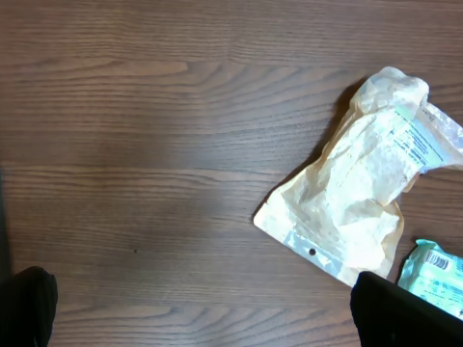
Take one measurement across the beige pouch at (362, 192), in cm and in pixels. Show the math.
Physical size ≈ 20.9 cm
Edges: (302, 256), (440, 111)
Apparent size = √((440 - 302)² + (256 - 111)²) = 200 px
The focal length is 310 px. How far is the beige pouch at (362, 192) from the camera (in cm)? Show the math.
Distance = focal length · physical size / apparent size = 310 · 20.9 / 200 = 32.4 cm
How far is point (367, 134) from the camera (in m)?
0.316
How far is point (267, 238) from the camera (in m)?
0.367
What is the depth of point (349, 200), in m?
0.331
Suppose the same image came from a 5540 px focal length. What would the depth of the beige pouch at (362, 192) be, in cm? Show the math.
Distance = focal length · physical size / apparent size = 5540 · 20.9 / 200 = 578.9 cm
